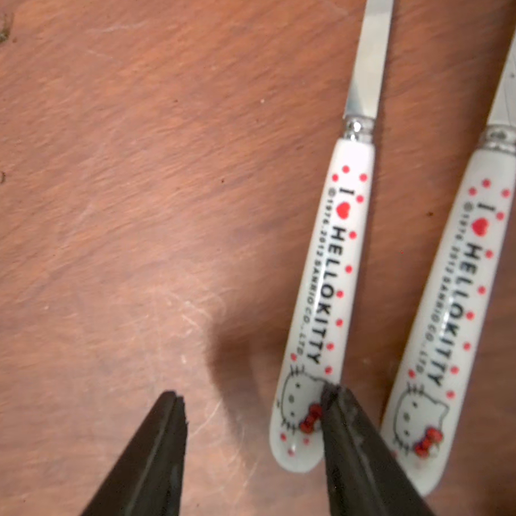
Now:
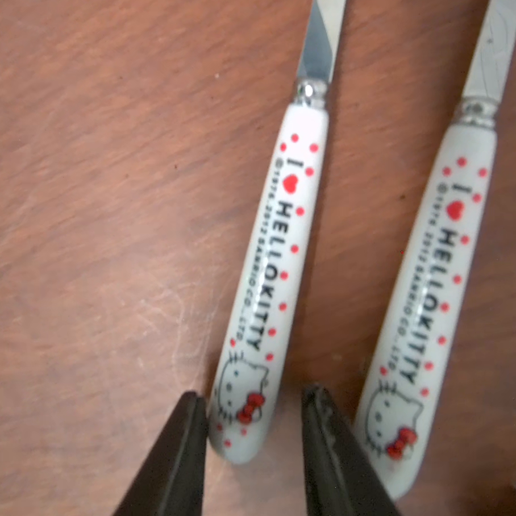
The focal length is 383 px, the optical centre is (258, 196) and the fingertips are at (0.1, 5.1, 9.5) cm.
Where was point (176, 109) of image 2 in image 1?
[225, 130]
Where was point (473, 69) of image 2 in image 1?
[497, 100]
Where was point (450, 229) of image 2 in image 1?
[475, 244]
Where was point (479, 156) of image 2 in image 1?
[503, 178]
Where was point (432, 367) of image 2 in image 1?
[457, 372]
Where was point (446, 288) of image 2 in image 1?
[471, 298]
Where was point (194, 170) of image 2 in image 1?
[239, 184]
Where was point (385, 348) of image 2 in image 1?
[413, 352]
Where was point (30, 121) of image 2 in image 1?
[94, 137]
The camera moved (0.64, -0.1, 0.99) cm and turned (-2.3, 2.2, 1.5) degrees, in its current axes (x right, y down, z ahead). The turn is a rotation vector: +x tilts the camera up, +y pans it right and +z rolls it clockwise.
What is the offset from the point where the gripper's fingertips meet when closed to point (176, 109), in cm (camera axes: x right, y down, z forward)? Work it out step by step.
In image 1: (225, 130)
Lens distortion: small
With the camera's turn undone = (225, 130) rotated by (2.3, -2.2, -1.5) degrees = (208, 115)
Parallax in x = 208 - 176 = 32 px
Pixels from centre = 208 - 258 = -50 px
Depth = (focal length * move right - pixels from centre * move ahead) / parallax = (383 * 0.64 - (-50) * 0.99) / 32 = (245.12 - (-49.5)) / 32 = 294.62 / 32 = 9.2 cm
Right of the camera: about -2.0 cm
Down from the camera: about -1.9 cm
Offset = (right, down, depth) - fingertips = (-2.0, -1.9, 9.2) - (0.1, 5.1, 9.5) = (-2.1, -7.0, -0.3) cm
Between the fingers? no
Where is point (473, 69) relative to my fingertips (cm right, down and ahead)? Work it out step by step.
In image 1: (497, 100)
Lens distortion: small, but non-square pixels can throw off triangulation
Estimated depth: about 8.2 cm
Right of the camera: about 4.6 cm
Down from the camera: about -2.5 cm
Offset = (right, down, depth) - fingertips = (4.6, -2.5, 8.2) - (0.1, 5.1, 9.5) = (4.5, -7.6, -1.3) cm
Between the fingers? no
